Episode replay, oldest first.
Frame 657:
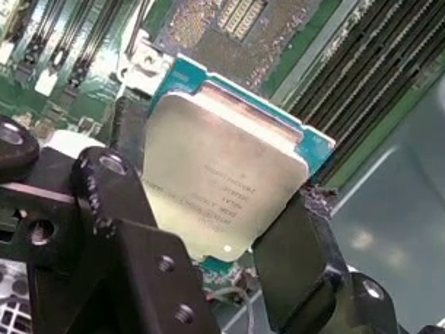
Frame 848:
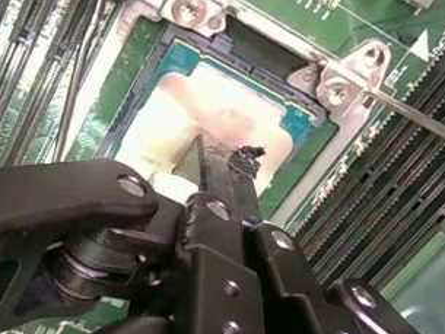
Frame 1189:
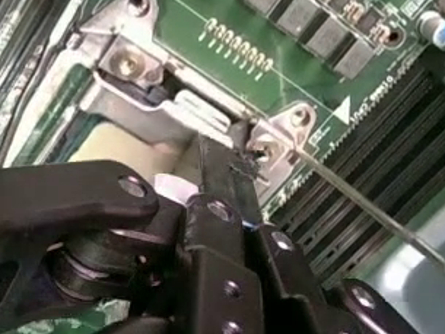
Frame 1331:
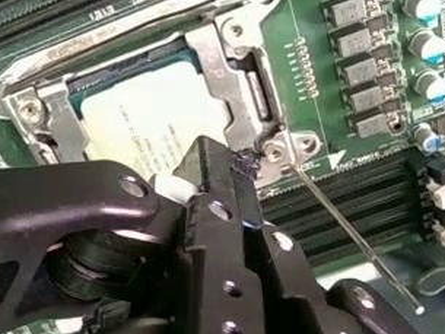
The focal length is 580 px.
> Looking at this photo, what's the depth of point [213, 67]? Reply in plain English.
Depth: 18.2 centimetres.
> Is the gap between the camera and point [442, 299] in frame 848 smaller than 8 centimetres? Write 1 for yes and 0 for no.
0
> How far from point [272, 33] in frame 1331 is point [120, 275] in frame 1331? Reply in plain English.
It comes to 10.7 centimetres.
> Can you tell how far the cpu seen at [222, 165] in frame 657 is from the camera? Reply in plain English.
The depth is 14.5 centimetres.
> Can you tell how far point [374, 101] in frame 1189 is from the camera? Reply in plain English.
Roughly 17.2 centimetres from the viewpoint.
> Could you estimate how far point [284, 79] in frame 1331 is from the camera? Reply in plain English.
Approximately 19.6 centimetres.
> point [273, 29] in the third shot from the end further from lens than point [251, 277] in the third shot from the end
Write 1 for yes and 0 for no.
1
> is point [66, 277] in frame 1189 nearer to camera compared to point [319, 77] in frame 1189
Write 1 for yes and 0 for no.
1
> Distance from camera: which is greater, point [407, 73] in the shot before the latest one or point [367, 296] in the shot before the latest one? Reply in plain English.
Farther: point [407, 73] in the shot before the latest one
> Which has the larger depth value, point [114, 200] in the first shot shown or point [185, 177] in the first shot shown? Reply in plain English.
Point [185, 177] in the first shot shown is the farther one.
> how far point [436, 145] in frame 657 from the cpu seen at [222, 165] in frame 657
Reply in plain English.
I'd say 13.6 centimetres.
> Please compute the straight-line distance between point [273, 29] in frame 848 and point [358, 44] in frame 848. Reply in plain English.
2.5 centimetres or so.
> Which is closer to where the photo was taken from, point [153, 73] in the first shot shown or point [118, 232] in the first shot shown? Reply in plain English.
It's point [118, 232] in the first shot shown.
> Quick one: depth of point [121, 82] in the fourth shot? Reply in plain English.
Close to 17.9 centimetres.
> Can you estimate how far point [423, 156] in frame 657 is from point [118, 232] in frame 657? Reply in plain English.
About 19.3 centimetres, straight-line.
